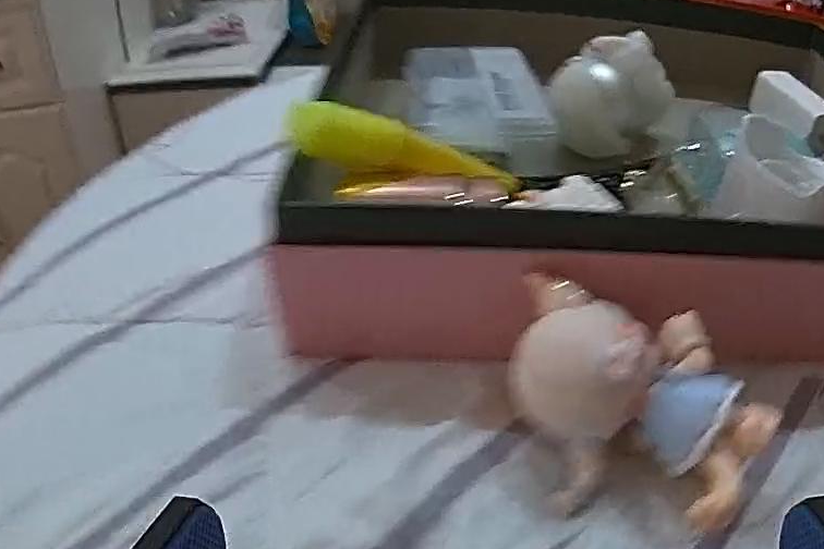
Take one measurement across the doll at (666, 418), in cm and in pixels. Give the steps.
True size ≈ 7.3 cm
Opposite edges: (510, 386), (770, 440)
Apparent size = √((770 - 510)² + (440 - 386)²) = 266 px
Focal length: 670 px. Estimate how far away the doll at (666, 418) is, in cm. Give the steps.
Distance from the camera = focal length · true size / apparent size = 670 · 7.3 / 266 = 18.4 cm
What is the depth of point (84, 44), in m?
0.90
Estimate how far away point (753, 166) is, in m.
0.23
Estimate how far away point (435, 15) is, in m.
0.36
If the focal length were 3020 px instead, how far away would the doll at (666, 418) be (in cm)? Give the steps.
Distance from the camera = focal length · true size / apparent size = 3020 · 7.3 / 266 = 82.9 cm
